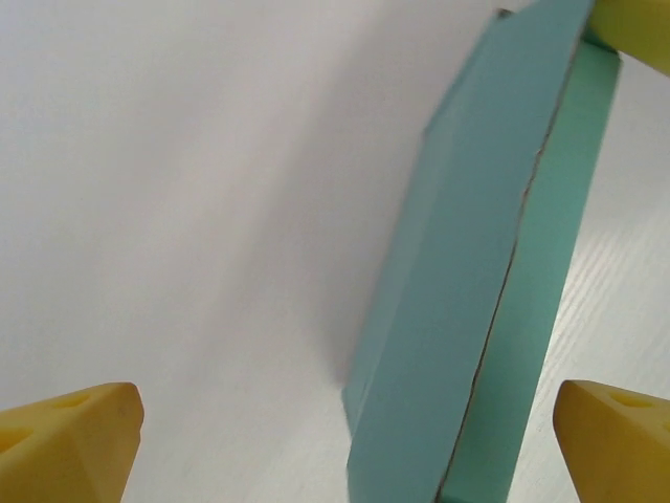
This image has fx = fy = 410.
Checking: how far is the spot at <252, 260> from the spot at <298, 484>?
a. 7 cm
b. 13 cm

b. 13 cm

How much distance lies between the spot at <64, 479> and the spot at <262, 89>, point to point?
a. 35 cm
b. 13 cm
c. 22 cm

c. 22 cm

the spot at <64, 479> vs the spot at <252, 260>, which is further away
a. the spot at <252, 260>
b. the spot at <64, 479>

a. the spot at <252, 260>

